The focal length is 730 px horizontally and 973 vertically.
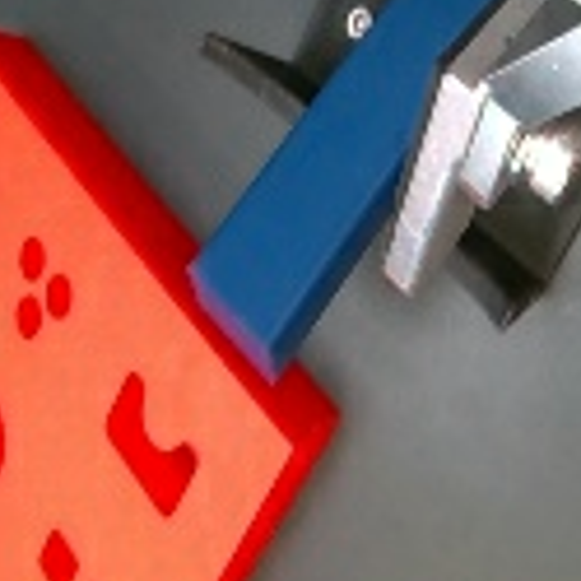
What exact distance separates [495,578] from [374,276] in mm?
97

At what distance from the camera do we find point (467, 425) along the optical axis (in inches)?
11.61

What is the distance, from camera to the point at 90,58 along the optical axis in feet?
1.18

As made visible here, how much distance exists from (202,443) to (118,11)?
0.17 metres

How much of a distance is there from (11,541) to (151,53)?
0.612 feet

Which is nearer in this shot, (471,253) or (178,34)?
(471,253)

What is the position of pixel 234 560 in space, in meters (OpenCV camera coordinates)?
(-0.023, 0.080, 0.294)

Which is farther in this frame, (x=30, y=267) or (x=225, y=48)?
(x=30, y=267)

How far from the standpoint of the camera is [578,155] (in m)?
0.27

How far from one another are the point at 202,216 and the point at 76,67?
0.10 m

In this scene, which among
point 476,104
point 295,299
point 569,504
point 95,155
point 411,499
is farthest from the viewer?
point 95,155

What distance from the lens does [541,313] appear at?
0.28m

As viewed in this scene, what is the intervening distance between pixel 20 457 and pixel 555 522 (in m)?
0.22

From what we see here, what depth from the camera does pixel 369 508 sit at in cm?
31.4

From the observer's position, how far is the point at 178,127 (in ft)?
1.12

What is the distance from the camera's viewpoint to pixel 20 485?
32.9cm

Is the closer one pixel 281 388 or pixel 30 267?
pixel 281 388

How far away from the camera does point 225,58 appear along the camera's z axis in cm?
24.9

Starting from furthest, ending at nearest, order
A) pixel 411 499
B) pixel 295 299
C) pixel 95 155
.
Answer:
1. pixel 95 155
2. pixel 411 499
3. pixel 295 299

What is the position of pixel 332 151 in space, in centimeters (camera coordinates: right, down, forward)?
(1.2, -3.2, 22.2)

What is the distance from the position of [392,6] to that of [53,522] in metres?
0.22

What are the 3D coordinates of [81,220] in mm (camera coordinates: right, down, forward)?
(-90, -22, 305)

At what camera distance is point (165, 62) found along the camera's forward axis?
0.34 m
